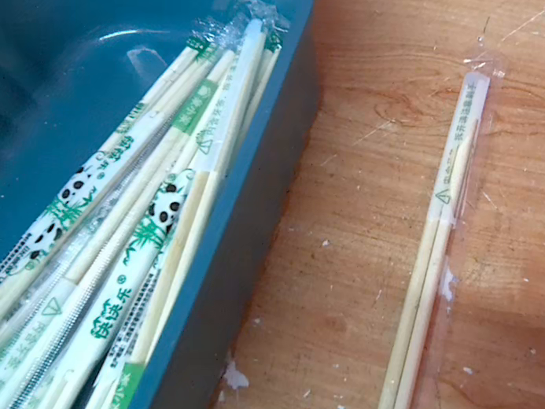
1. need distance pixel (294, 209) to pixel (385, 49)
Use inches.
About 3.6in apart.
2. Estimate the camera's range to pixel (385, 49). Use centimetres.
Pixel (385, 49) sits about 26.2cm away.
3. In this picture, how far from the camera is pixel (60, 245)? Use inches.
9.8in, roughly.
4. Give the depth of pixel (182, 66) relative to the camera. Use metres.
0.280m or so.
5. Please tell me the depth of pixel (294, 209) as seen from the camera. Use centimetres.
23.7cm or so.
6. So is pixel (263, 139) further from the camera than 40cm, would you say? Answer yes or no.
No
